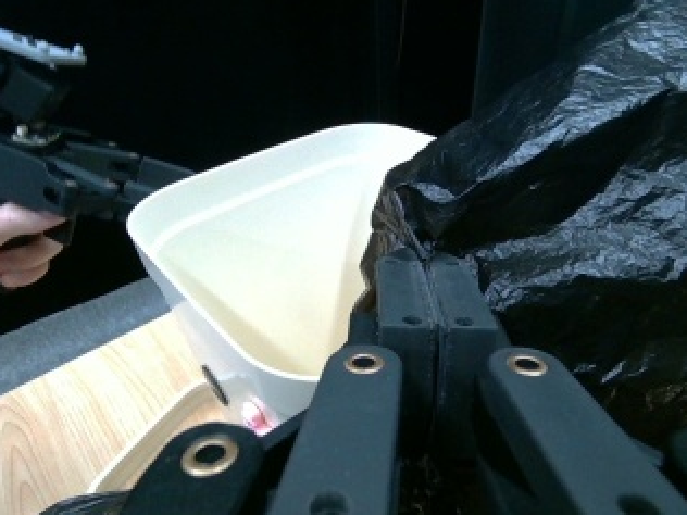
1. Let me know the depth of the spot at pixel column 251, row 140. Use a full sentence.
The scene depth at the spot at pixel column 251, row 140 is 57.0 inches.
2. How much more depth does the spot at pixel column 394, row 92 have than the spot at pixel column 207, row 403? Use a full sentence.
The extra depth of the spot at pixel column 394, row 92 over the spot at pixel column 207, row 403 is 38.4 inches.
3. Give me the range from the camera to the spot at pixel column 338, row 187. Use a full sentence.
Looking through the camera, the spot at pixel column 338, row 187 is about 12.0 inches away.
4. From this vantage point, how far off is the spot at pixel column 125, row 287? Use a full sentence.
Seen from the camera, the spot at pixel column 125, row 287 lies at a depth of 62.6 inches.
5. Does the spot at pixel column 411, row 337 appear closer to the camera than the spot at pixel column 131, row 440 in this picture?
Yes.
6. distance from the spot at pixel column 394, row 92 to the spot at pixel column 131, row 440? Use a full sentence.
The estimated distance from the spot at pixel column 131, row 440 to the spot at pixel column 394, row 92 is 50.4 inches.
